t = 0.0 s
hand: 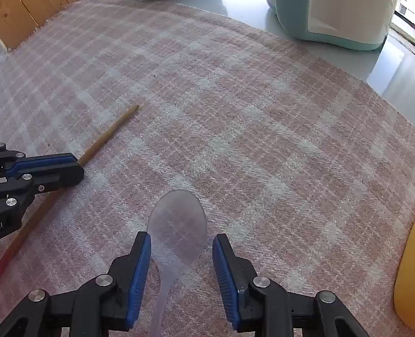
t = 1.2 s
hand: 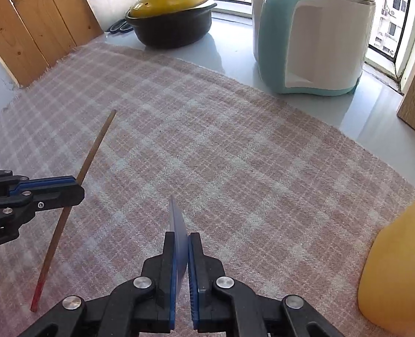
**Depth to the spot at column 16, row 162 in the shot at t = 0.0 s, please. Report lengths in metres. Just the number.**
0.121

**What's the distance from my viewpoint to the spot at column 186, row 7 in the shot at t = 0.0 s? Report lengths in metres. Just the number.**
0.253

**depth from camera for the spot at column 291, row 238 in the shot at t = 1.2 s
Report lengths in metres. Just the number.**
0.179

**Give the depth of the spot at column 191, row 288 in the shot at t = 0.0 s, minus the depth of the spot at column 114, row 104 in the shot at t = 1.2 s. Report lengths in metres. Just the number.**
-0.176

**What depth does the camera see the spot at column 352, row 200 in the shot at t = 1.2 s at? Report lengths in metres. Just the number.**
0.188

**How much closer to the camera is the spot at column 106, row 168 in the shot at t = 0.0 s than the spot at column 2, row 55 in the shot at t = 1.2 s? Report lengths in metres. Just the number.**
0.156

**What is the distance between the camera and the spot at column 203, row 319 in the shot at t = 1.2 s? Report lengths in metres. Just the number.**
0.064

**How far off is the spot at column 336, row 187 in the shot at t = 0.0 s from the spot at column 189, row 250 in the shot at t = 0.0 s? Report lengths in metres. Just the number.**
0.107

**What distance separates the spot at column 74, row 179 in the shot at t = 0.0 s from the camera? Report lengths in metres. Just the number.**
0.151

